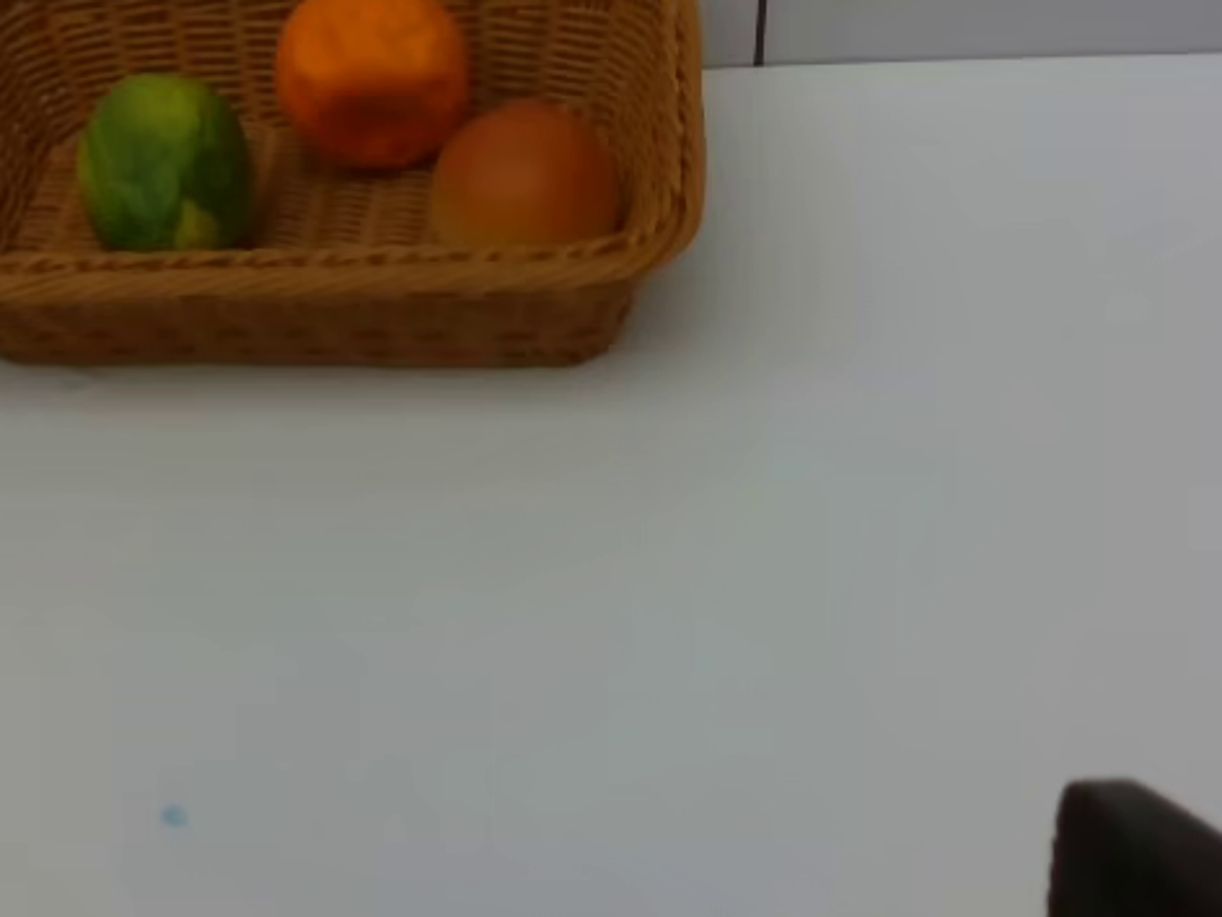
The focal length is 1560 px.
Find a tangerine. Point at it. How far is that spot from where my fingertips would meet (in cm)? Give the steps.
Where the fingertips would meet: at (502, 882), depth ≈ 12.0 cm
Tangerine: at (371, 71), depth ≈ 56.8 cm
Forward = object depth - fingertip depth = 56.8 - 12.0 = 44.8 cm
Right of the fingertips ≈ -3.0 cm
Down from the fingertips ≈ -18.0 cm
Total distance = √(forward² + right² + down²) = √(44.8² + (-3.0)² + (-18.0)²) = 48.4 cm
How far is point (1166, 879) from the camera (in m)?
0.100
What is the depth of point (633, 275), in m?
0.484
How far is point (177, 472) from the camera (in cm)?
52.1
